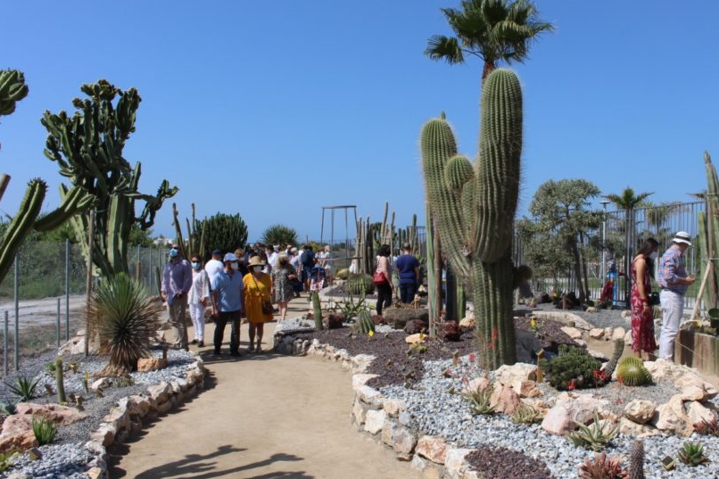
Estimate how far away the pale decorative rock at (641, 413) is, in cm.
529.9
